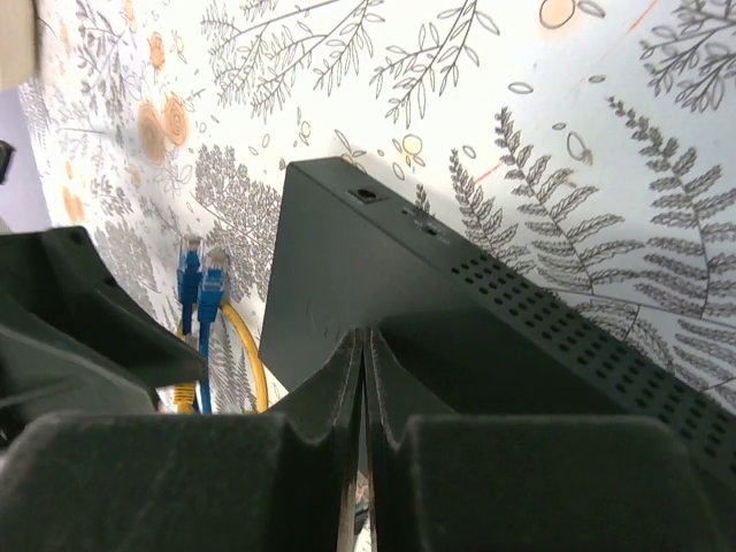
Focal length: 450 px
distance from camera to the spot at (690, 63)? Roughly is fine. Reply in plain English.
Maybe 9 cm.

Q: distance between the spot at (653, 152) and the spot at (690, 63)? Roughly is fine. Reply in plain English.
Looks like 2 cm.

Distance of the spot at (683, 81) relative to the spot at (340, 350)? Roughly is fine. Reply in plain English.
That's roughly 10 cm.

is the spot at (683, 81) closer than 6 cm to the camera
No.

